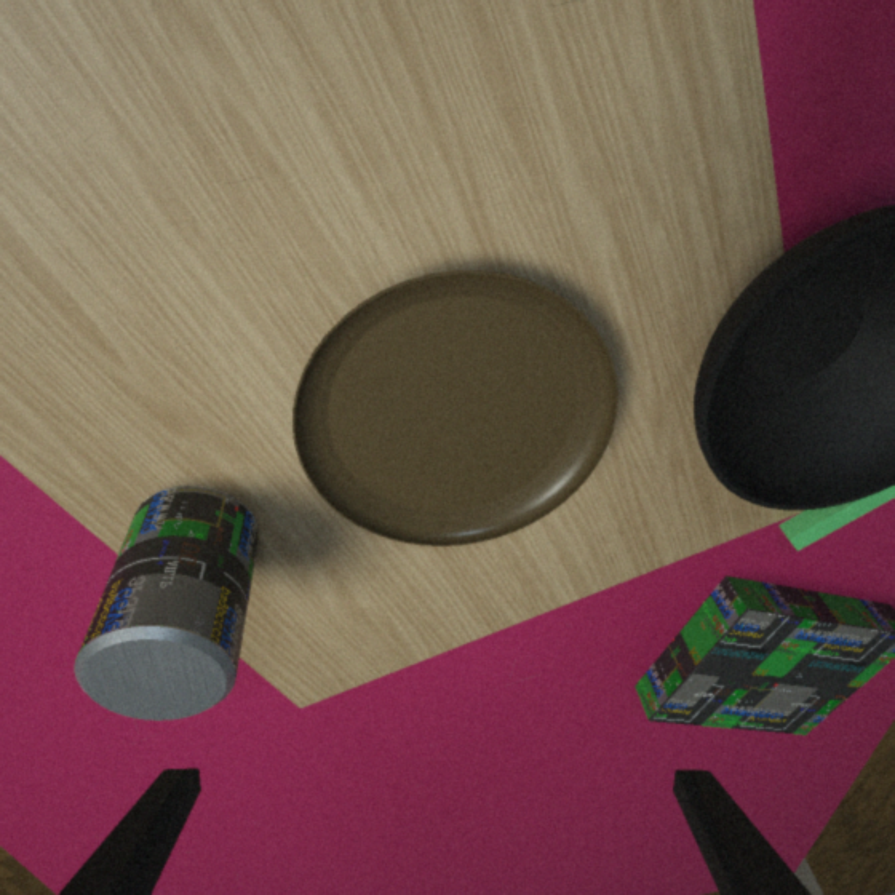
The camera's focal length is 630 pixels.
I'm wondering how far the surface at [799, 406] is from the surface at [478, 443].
20 centimetres
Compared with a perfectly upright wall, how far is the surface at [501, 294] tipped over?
70°
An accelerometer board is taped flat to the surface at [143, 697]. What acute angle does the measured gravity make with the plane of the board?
90°
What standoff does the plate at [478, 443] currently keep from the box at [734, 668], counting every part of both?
18 centimetres
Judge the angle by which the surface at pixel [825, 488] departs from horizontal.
74°
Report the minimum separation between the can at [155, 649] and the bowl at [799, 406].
26 centimetres
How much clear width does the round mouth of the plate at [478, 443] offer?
18 centimetres
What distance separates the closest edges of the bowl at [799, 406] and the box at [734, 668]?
12 centimetres
